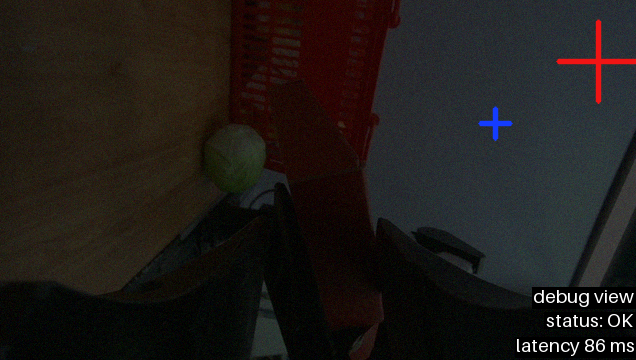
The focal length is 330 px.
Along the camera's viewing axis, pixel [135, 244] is 0.324 m out.
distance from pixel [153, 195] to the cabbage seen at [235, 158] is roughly 0.124 m
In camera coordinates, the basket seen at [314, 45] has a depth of 0.484 m.
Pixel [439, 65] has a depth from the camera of 0.767 m.
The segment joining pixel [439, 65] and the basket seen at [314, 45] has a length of 0.411 m.
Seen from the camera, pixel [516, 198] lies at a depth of 0.863 m.
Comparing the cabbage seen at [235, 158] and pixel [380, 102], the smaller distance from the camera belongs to the cabbage seen at [235, 158].
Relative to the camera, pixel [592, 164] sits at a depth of 0.820 m.
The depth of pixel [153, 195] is 0.349 m.
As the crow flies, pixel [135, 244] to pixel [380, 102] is 0.636 m.
